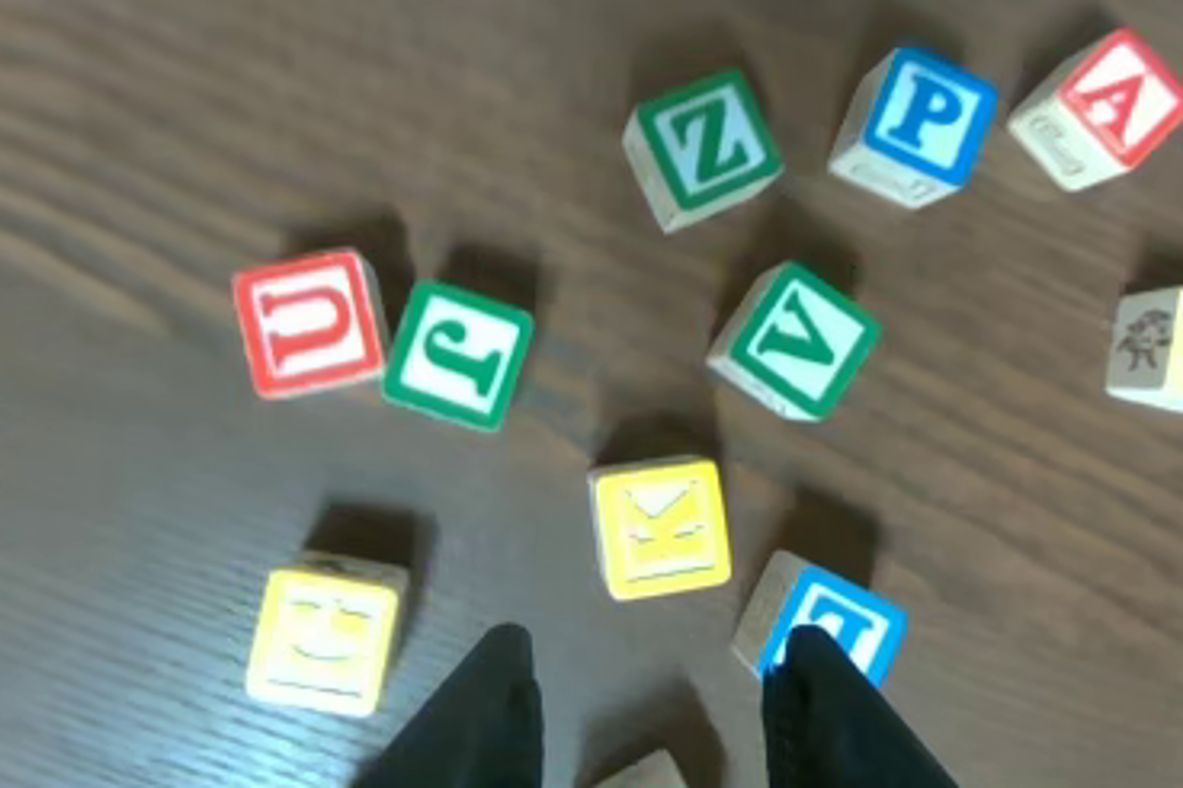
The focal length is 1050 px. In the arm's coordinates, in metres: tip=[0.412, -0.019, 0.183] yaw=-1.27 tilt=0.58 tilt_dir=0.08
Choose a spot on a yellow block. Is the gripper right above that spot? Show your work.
Yellow block: pixel (662, 536)
Where the gripper would land: (538, 519)
Gap right in the image ~ 0.029 m
Gap up in the image ~ -0.002 m
Image right, in the arm's axes = (cos(yaw), sin(yaw)) = (cos(-1.27), sin(-1.27)) = (0.296, -0.955)
Image up, in the arm's axes = (-sin(yaw), cos(yaw)) = (0.955, 0.296)
Move = gap right * image right + gap up * image up = 0.029 * (0.296, -0.955) + (-0.002) * (0.955, 0.296) = (0.007, -0.028) m
Goal = tip + move = (0.412, -0.019) + (0.007, -0.028) = (0.419, -0.047) m
Distance to move = sqrt(0.007**2 + (-0.028)**2) = 0.029 m
Lined up (within 0.02 m)? 0.029 >= 0.02, so no
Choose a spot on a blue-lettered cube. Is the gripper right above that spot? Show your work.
Blue-lettered cube: pixel (905, 155)
Where the gripper would land: (538, 519)
Gap right in the image ~ 0.090 m
Gap up in the image ~ 0.096 m
Image right, in the arm's axes = (cos(yaw), sin(yaw)) = (cos(-1.27), sin(-1.27)) = (0.296, -0.955)
Image up, in the arm's axes = (-sin(yaw), cos(yaw)) = (0.955, 0.296)
Move = gap right * image right + gap up * image up = 0.090 * (0.296, -0.955) + 0.096 * (0.955, 0.296) = (0.118, -0.058) m
Goal = tip + move = (0.412, -0.019) + (0.118, -0.058) = (0.530, -0.077) m
Distance to move = sqrt(0.118**2 + (-0.058)**2) = 0.131 m
Lined up (within 0.02 m)? 0.131 >= 0.02, so no
